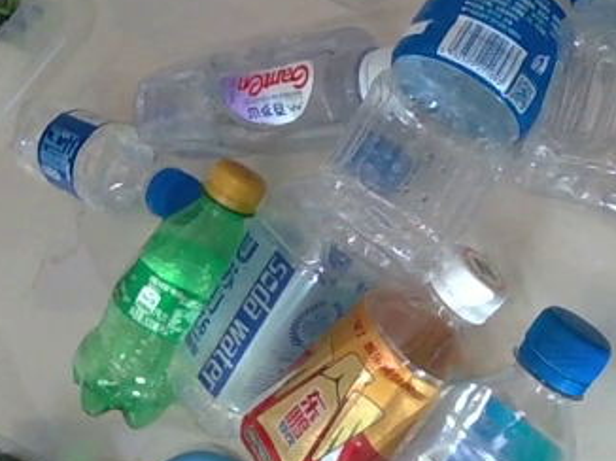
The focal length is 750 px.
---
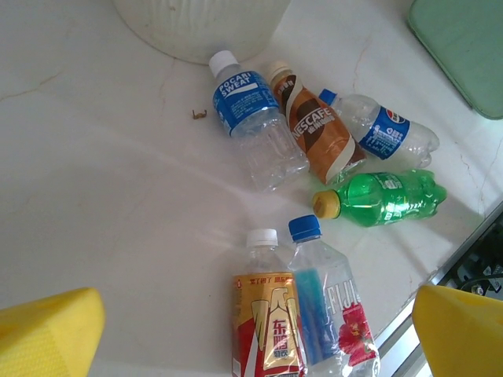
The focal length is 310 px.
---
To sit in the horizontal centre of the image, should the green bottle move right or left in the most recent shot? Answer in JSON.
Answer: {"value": "left"}
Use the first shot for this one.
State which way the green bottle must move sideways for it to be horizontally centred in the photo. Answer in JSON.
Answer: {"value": "right"}
